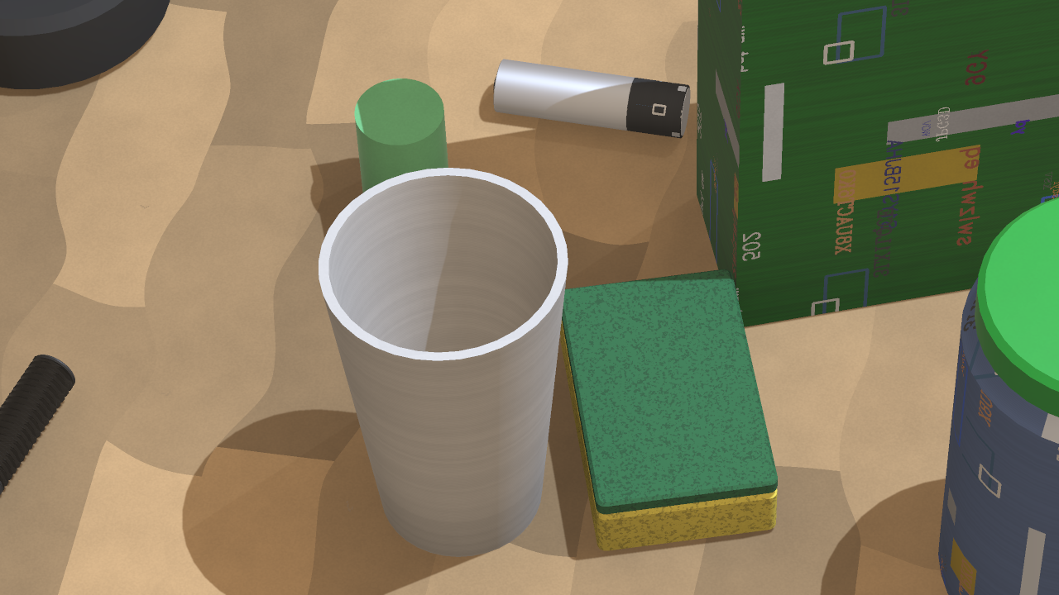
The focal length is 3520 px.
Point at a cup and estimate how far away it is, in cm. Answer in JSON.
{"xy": [449, 296], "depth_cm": 107.7}
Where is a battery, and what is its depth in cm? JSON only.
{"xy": [591, 98], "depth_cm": 118.9}
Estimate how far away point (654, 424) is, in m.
1.089
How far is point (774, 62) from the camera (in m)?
1.047
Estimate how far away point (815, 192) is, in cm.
109.8
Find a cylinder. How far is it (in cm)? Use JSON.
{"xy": [400, 130], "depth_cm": 114.8}
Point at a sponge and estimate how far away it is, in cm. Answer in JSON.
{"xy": [667, 411], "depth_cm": 109.2}
